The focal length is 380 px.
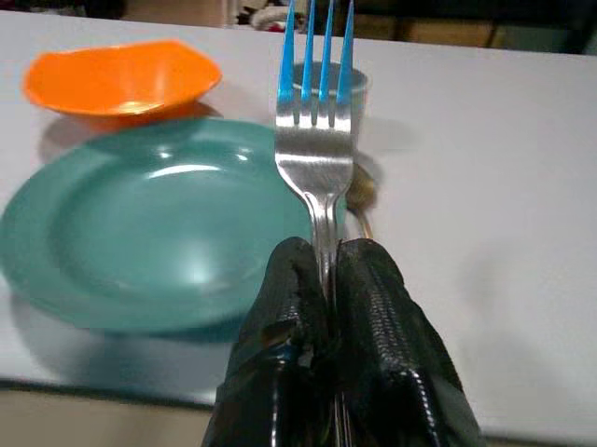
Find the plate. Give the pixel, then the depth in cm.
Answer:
(158,223), 26.9 cm

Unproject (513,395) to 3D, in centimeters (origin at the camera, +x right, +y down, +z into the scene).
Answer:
(10.8, 8.8, 19.1)

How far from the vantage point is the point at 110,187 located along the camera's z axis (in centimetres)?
28.6

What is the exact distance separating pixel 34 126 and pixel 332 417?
0.427 m

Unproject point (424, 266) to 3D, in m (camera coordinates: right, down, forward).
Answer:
(0.085, 0.031, 0.257)

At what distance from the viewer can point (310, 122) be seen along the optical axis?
0.128 meters

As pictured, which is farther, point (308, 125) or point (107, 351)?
point (107, 351)

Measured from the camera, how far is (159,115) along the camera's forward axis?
317mm

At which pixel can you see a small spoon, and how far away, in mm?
(363,197), 307 mm

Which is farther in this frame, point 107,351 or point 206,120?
point 206,120

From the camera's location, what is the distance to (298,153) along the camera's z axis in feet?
0.407

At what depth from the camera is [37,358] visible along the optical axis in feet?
0.629

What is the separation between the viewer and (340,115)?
129mm

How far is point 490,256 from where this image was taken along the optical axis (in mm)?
268

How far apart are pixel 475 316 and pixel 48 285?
24.7cm

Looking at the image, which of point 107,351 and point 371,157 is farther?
point 371,157

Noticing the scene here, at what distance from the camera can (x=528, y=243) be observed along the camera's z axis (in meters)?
0.280

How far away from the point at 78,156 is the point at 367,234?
22.3cm

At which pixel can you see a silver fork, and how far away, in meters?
(317, 140), 0.125 meters

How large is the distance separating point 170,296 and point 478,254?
0.208m
